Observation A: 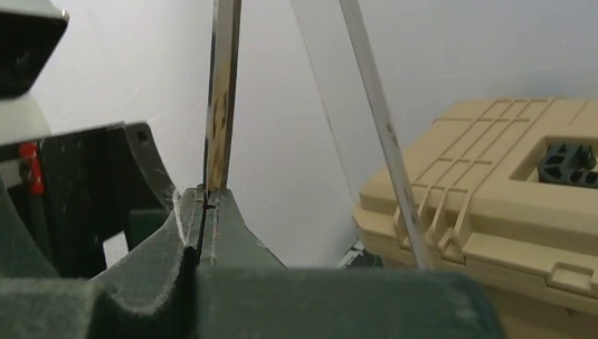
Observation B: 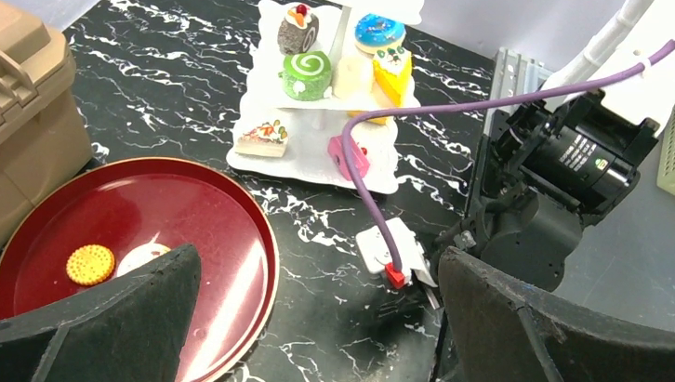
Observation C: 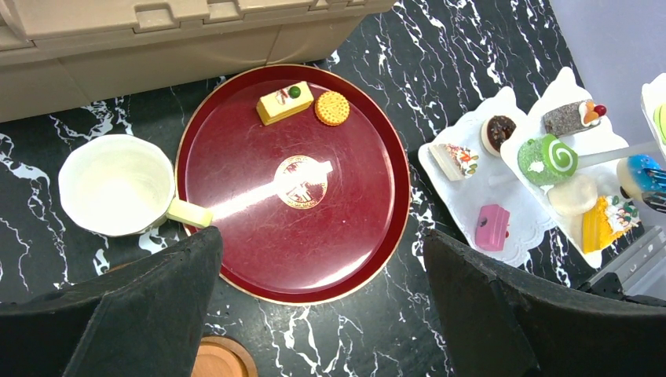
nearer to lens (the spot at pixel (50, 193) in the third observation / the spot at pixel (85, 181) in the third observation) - the spot at pixel (85, 181) in the third observation
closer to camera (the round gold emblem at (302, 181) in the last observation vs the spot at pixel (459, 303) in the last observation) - the spot at pixel (459, 303) in the last observation
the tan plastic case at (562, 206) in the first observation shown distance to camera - 0.369 m
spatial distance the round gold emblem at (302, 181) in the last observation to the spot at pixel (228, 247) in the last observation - 0.123 m
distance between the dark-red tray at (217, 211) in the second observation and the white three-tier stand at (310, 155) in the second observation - 0.161 m
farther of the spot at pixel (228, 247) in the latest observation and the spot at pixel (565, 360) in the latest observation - the spot at pixel (228, 247) in the latest observation
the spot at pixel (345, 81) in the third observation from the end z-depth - 0.706 m
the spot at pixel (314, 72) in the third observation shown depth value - 0.453 m
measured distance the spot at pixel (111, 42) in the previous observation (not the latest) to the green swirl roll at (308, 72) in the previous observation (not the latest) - 0.397 m
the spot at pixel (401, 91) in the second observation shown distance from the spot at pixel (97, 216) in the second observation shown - 0.404 m
